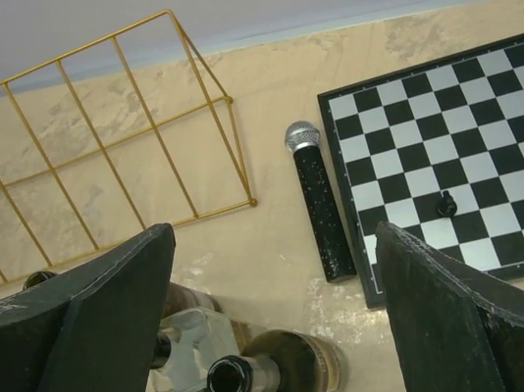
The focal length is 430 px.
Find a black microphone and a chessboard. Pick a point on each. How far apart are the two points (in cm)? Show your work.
Black microphone: at (300, 134), depth ≈ 59.3 cm
Chessboard: at (465, 126), depth ≈ 55.7 cm
Offset across the image ≈ 21.5 cm
Depth offset = 59.3 - 55.7 = 3.6 cm
Straight-line distance = √(offset across the image² + depth offset²) = √(21.5² + 3.6²) = 21.8 cm
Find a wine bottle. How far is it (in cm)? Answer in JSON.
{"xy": [287, 371], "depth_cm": 33.5}
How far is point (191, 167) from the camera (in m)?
0.683
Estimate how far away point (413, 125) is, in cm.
58.0
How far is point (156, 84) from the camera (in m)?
0.776
